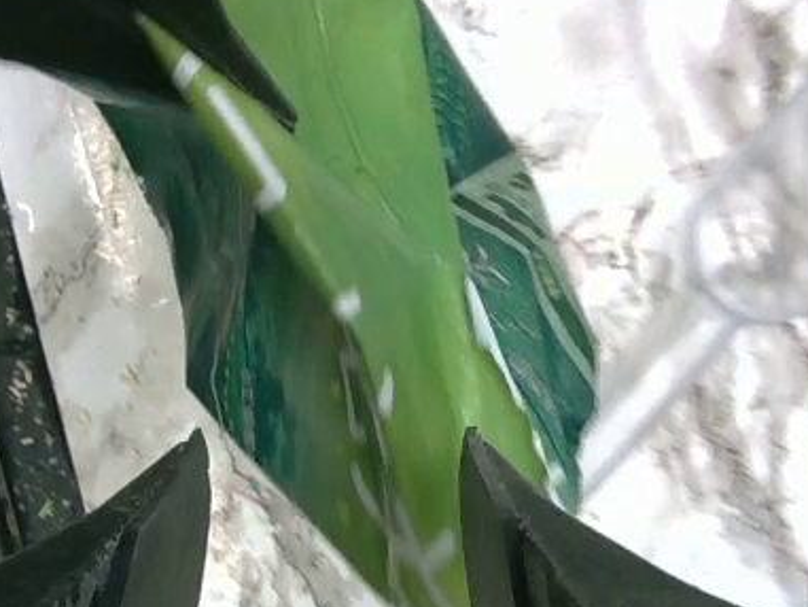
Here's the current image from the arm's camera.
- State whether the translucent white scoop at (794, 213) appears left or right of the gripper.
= right
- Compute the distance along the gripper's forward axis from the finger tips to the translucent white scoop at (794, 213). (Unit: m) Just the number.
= 0.173
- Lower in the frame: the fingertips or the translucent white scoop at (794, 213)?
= the fingertips
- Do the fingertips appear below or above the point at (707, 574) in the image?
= above
